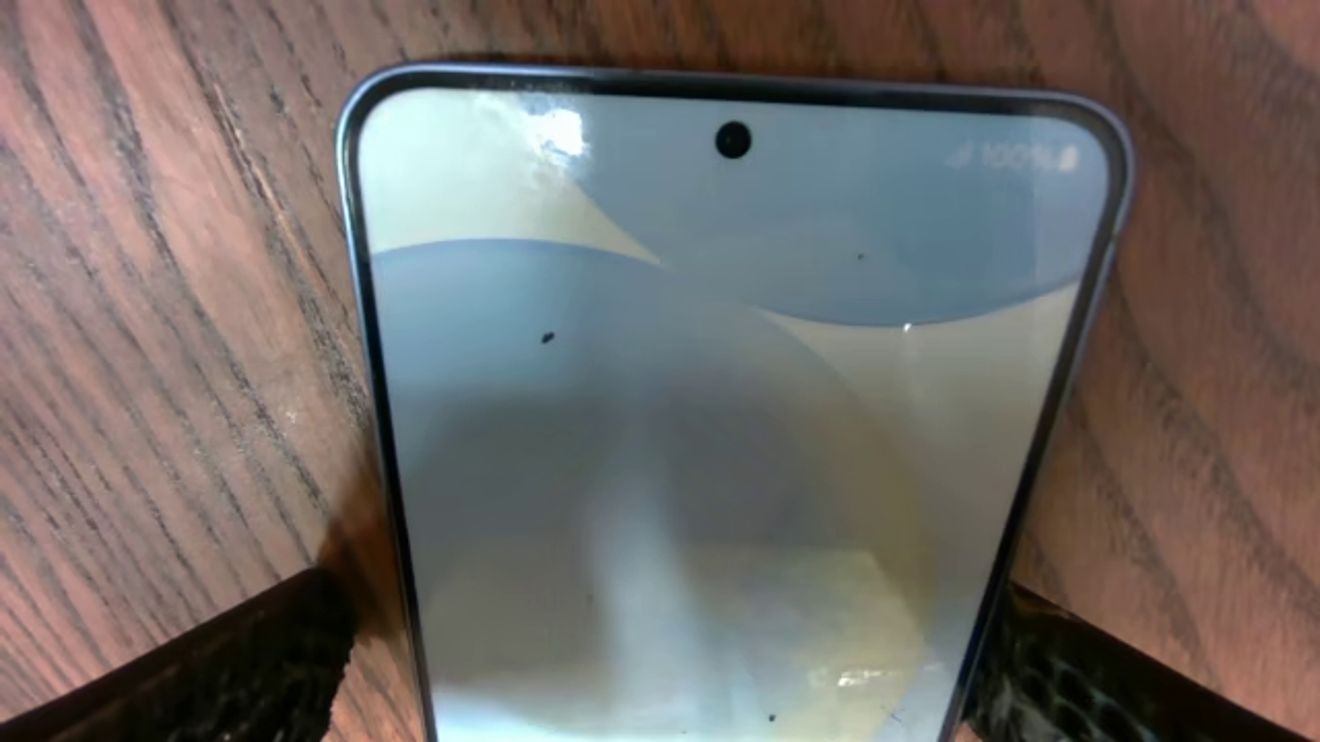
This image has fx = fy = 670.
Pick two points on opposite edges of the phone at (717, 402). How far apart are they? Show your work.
Actual span ≈ 8.1 cm
Edges: (376, 402), (1059, 402)
Span in pixels = 1059 - 376 = 683 px
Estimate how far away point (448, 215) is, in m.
0.07
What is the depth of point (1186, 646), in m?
0.10
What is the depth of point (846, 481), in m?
0.08
